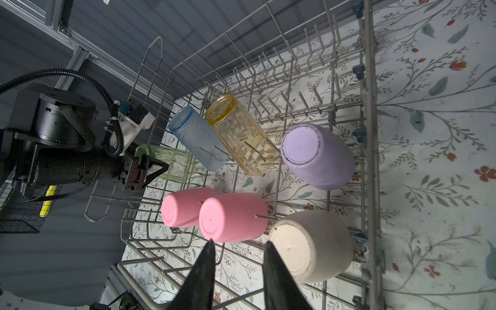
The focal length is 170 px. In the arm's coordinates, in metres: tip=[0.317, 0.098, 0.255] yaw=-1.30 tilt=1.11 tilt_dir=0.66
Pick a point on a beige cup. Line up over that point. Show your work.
Beige cup: pixel (310, 237)
Spot straight below the gripper: (241, 251)
Offset right in the picture ≈ 0.009 m
Offset up in the picture ≈ 0.013 m
Picture right, in the arm's axes = (cos(yaw), sin(yaw)) = (cos(-1.30), sin(-1.30)) = (0.267, -0.964)
Picture up, in the arm's axes = (-sin(yaw), cos(yaw)) = (0.964, 0.267)
Move = offset right * picture right + offset up * picture up = 0.009 * (0.267, -0.964) + 0.013 * (0.964, 0.267) = (0.015, -0.005) m
New position = tip + move = (0.317, 0.098) + (0.015, -0.005) = (0.332, 0.093) m
Distance to move = sqrt(0.015^2 + (-0.005)^2) = 0.016 m
Lined up to begin with (within 0.02 m)? 0.016 < 0.02, so yes
